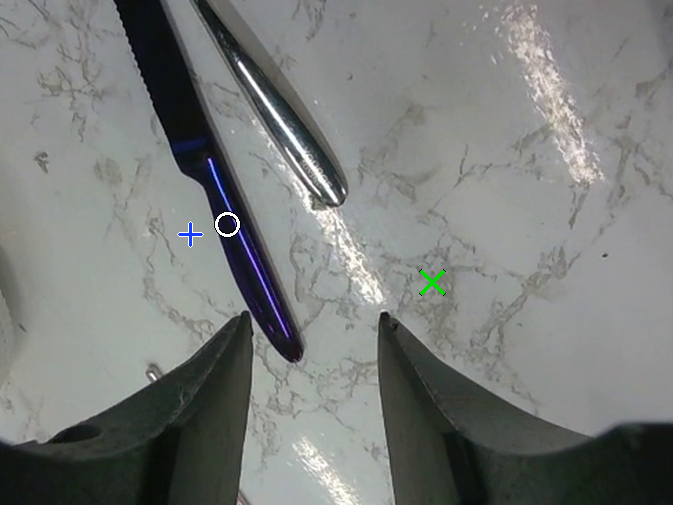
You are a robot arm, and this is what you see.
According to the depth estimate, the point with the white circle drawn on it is 231 mm from the camera.
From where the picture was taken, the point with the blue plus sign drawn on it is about 241 mm away.
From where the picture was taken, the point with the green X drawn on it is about 232 mm away.
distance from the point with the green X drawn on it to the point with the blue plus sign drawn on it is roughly 109 mm
